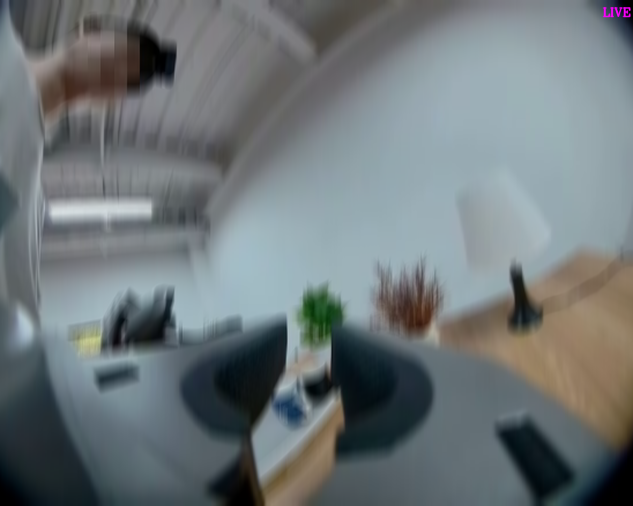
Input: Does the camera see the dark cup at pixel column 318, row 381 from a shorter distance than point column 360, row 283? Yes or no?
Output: yes
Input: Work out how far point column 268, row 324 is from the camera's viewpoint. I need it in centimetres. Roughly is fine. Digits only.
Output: 10
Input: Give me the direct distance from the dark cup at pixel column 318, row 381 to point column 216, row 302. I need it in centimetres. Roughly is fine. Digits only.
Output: 298
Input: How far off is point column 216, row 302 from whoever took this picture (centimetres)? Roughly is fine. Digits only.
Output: 274
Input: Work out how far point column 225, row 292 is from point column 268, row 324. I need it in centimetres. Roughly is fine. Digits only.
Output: 281
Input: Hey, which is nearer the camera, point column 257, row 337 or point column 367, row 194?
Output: point column 257, row 337
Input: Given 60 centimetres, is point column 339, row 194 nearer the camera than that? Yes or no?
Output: no
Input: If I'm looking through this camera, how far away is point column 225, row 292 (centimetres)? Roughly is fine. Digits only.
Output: 248
